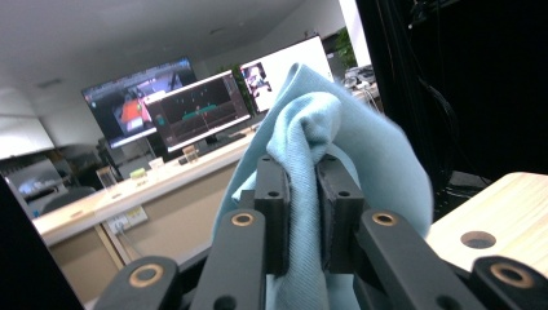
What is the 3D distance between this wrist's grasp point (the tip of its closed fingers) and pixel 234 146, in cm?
153.4

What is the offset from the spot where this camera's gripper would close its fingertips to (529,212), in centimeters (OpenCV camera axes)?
(44.8, 9.5, 38.6)

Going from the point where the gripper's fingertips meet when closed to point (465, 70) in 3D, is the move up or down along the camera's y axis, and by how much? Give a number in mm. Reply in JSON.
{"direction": "up", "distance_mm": 375}

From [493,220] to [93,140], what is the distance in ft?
19.218

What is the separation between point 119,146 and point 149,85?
1.083 meters

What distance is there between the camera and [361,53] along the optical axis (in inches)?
111.96

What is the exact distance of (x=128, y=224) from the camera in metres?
1.389

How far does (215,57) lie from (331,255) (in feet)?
20.799

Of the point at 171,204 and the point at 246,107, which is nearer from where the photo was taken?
the point at 171,204

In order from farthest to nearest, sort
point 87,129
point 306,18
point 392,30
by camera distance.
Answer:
point 306,18 > point 87,129 > point 392,30

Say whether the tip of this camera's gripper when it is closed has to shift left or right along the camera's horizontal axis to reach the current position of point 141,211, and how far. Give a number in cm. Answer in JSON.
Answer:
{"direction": "left", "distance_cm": 67.5}

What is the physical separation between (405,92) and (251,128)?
39.03 inches

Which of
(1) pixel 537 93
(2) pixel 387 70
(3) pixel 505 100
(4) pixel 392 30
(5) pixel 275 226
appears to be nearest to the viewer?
(5) pixel 275 226

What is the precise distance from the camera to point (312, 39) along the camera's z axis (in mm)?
1977

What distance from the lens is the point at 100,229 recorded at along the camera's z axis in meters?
1.342

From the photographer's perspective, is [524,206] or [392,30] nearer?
[524,206]

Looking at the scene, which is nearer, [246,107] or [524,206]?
[524,206]

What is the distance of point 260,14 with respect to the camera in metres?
5.135

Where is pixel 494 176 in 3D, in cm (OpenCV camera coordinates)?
(104.9, 9.9, 132.3)

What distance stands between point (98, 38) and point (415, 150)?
436.7cm

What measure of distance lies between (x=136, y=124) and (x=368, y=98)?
3865 mm

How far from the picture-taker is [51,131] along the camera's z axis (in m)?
4.848

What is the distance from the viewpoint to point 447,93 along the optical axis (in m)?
1.313

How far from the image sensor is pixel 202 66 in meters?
5.854

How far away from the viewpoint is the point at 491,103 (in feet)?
3.879

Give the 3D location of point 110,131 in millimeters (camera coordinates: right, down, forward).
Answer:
(-2510, -375, 4283)

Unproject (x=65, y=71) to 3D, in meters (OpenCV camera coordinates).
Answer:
(-3.328, -1.338, 4.433)
